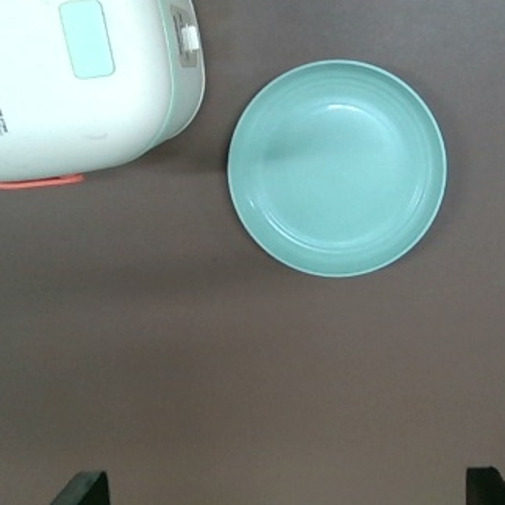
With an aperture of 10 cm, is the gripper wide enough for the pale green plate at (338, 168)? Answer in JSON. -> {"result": false}
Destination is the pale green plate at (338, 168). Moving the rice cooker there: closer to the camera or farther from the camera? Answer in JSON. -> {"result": "farther"}
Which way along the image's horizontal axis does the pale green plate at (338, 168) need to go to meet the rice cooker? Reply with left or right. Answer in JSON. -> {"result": "left"}
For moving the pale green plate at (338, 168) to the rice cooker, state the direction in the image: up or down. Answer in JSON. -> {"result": "up"}
